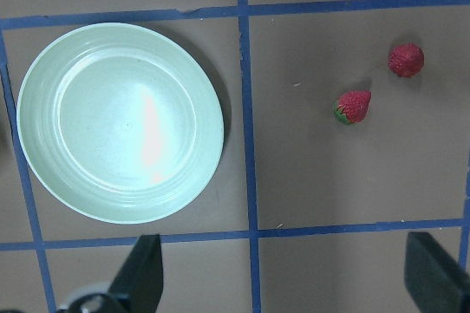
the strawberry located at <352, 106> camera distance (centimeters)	39.2
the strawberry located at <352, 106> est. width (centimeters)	3.1
